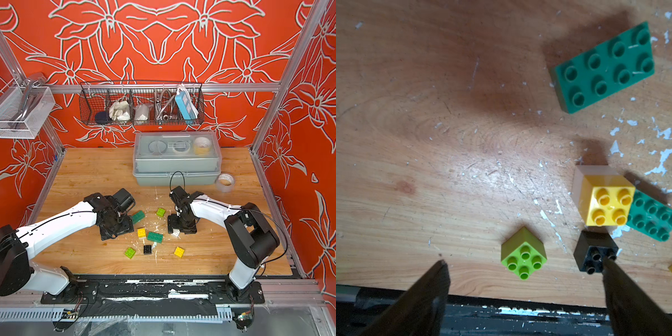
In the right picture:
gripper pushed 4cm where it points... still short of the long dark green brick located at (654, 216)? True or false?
true

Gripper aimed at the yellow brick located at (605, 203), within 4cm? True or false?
false

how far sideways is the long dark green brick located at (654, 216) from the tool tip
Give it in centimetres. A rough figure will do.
right by 12cm

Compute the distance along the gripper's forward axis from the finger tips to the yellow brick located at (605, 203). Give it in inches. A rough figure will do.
2in

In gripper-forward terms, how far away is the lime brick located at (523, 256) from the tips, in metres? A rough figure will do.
0.05m

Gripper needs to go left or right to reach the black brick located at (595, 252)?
right

